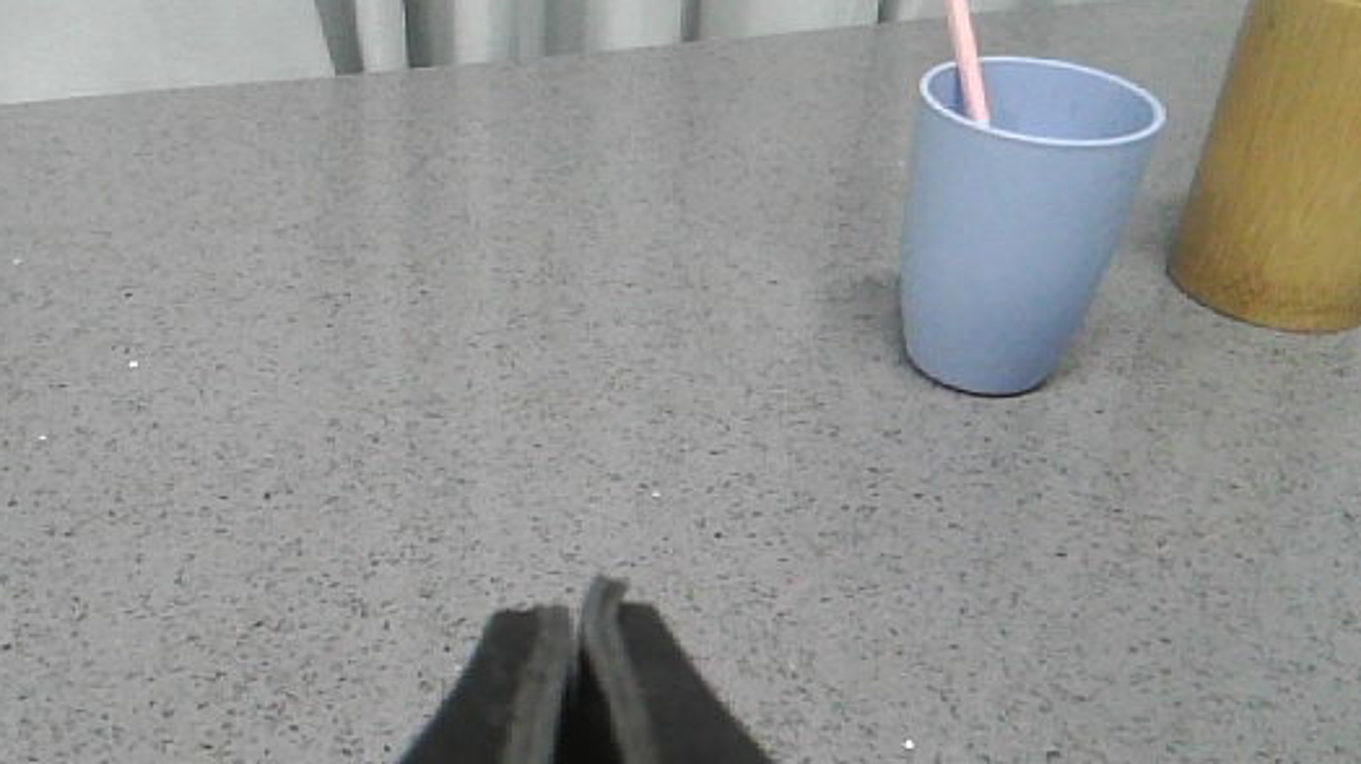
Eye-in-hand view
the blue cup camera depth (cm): 41.7
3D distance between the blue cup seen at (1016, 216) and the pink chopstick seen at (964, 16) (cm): 8.2
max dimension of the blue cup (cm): 12.0
